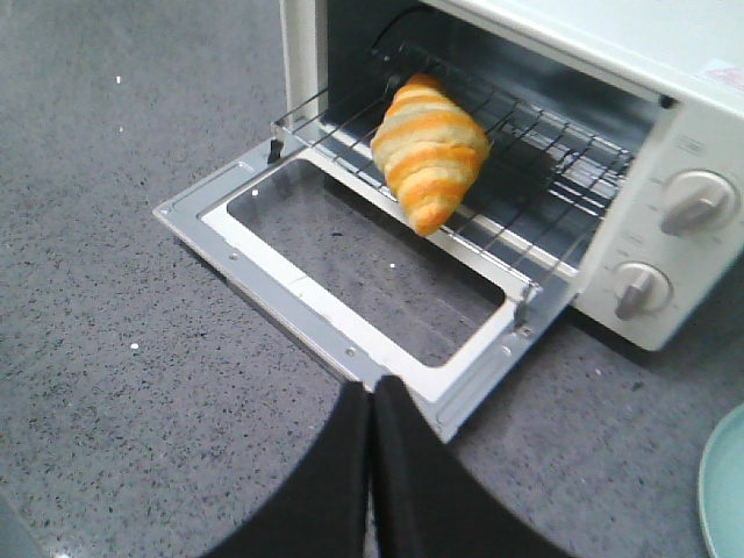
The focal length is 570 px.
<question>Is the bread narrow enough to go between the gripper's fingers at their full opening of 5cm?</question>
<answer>No</answer>
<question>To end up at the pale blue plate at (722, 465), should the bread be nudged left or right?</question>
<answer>Right</answer>
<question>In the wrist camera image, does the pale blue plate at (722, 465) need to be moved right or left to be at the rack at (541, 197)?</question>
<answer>Left</answer>
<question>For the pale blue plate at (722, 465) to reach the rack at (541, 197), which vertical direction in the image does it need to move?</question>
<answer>Up</answer>
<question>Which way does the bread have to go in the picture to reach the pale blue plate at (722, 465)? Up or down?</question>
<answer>Down</answer>
